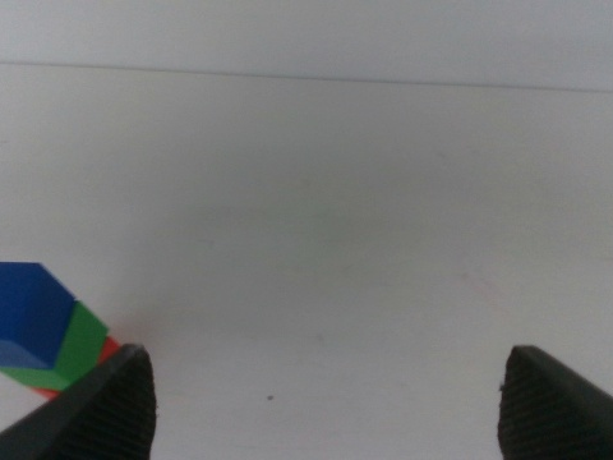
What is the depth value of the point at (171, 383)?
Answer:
approx. 465 millimeters
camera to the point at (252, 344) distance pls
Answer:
approx. 478 millimeters
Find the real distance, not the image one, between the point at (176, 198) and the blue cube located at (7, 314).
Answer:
approx. 253 millimeters
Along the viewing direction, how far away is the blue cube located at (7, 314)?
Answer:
approx. 334 millimeters
